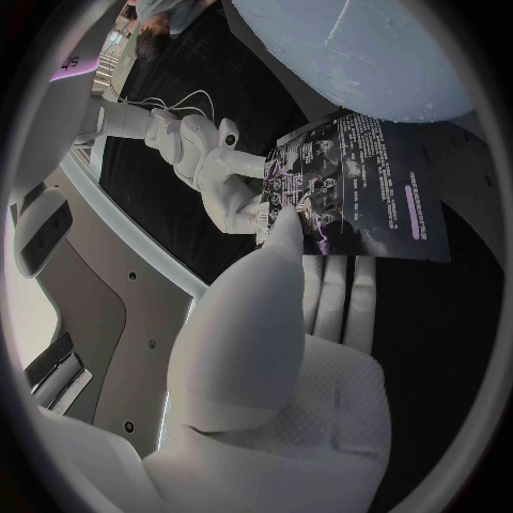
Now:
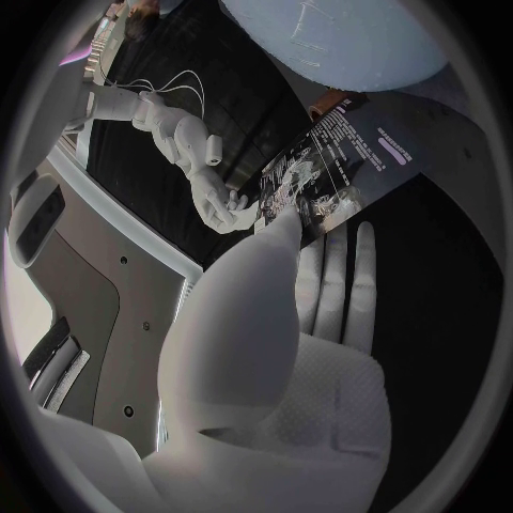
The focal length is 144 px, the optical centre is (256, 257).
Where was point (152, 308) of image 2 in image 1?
[158, 326]
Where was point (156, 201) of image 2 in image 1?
[166, 220]
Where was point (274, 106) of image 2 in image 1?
[284, 128]
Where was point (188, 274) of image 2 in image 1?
[196, 293]
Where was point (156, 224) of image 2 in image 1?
[166, 243]
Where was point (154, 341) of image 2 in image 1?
[159, 359]
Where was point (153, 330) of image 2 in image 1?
[158, 348]
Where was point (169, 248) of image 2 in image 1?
[178, 267]
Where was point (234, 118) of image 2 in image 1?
[245, 140]
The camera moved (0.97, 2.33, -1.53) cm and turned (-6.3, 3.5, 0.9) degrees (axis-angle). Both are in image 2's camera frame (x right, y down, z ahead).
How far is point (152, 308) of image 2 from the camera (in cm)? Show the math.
In image 1: (158, 326)
Lens distortion: too large to triangulate
Estimated depth ≈ 110.2 cm
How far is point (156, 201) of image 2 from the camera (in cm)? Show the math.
In image 1: (166, 220)
Lens distortion: too large to triangulate
Estimated depth ≈ 119.9 cm
